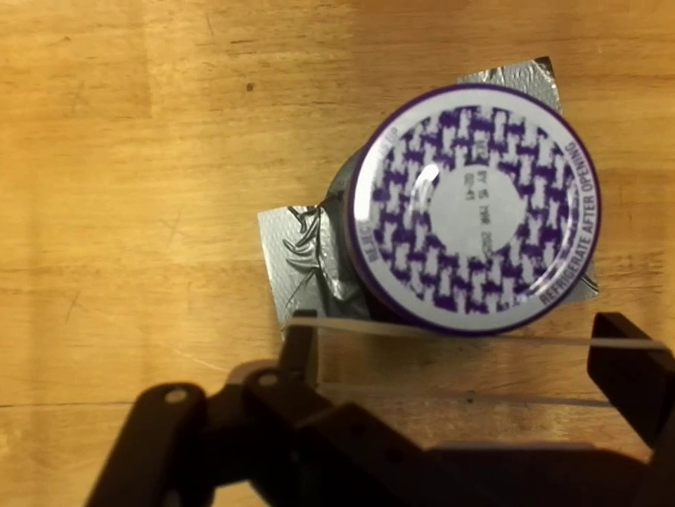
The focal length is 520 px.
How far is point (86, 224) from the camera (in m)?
0.271
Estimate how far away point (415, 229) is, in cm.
13.4
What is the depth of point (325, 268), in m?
0.266
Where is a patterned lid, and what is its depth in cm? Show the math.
Position in the image: (472, 208)
Edge pixels: (348, 206), (599, 212)
Size in pixels = sqrt((599 - 348)**2 + (212 - 206)**2) = 251 px
Physical size ~ 6.4 cm
Depth = focal length * physical size / size in pixels = 520 * 6.4 / 251 = 13.3 cm
